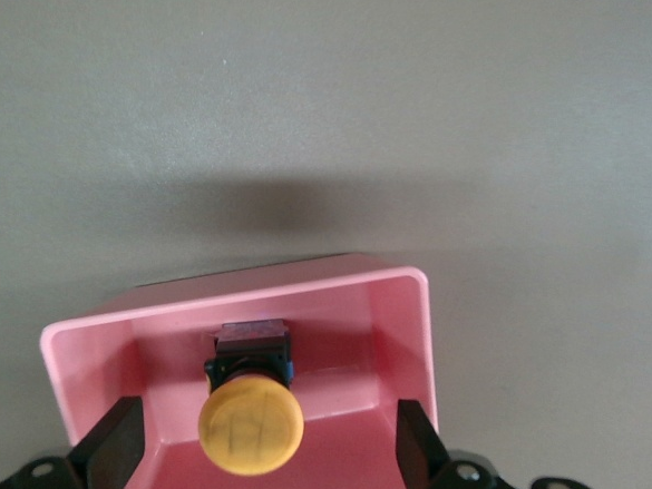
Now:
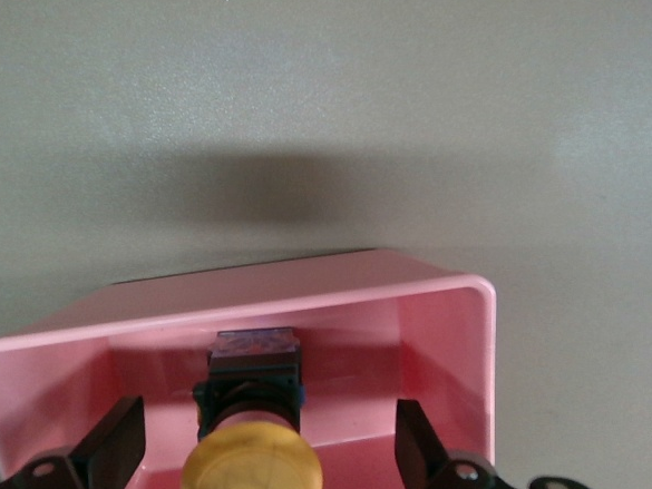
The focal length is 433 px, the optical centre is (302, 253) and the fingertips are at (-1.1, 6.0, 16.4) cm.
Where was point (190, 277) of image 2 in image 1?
[198, 279]
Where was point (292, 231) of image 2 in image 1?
[281, 240]
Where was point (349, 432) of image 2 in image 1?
[334, 408]
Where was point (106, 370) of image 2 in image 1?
[132, 353]
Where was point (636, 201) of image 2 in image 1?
[561, 209]
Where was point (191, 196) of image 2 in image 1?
[199, 214]
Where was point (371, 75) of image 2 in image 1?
[340, 115]
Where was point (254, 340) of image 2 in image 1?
[252, 329]
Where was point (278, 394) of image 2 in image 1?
[270, 365]
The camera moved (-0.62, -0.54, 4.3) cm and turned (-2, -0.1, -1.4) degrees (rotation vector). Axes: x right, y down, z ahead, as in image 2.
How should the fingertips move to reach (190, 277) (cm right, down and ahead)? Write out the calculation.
In image 1: (198, 279)
Lens distortion: small
Corrected for the turn = (198, 279) rotated by (2, 0.1, 1.4) degrees = (199, 261)
Parallax in y = 261 − 277 = -16 px
Pixels from centre = 261 − 253 = 8 px
Depth = (focal length × move down − pixels from centre × move ahead) / parallax = (433 × (-0.54) − 8 × 4.3) / (-16) = (-233.82 − 34.4) / (-16) = -268.22 / (-16) = 16.8 cm
Right of the camera = (x − centre x) × depth / focal length = (190 − 302) × 16.8 / 433 = -4.3 cm
Down from the camera = (y − centre y) × depth / focal length = (277 − 253) × 16.8 / 433 = 0.9 cm
From the fingertips = (right, down, depth) − fingertips = (-4.3, 0.9, 16.8) − (-1.1, 6.0, 16.4) = (-3.2, -5.1, 0.4) cm
If I closed now, would that point be between the fingertips? no
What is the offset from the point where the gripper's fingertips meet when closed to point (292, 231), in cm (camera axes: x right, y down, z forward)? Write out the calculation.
In image 1: (281, 240)
Lens distortion: small, but the parallax is too slight for a reliable depth
Estimated depth ≈ 18.0 cm
Right of the camera = (x − centre x) × depth / focal length = (292 − 302) × 18.0 / 433 = -0.4 cm
Down from the camera = (y − centre y) × depth / focal length = (231 − 253) × 18.0 / 433 = -0.9 cm
From the fingertips = (right, down, depth) − fingertips = (-0.4, -0.9, 18.0) − (-1.1, 6.0, 16.4) = (0.7, -6.9, 1.6) cm
If I closed now, would that point be between the fingertips? no
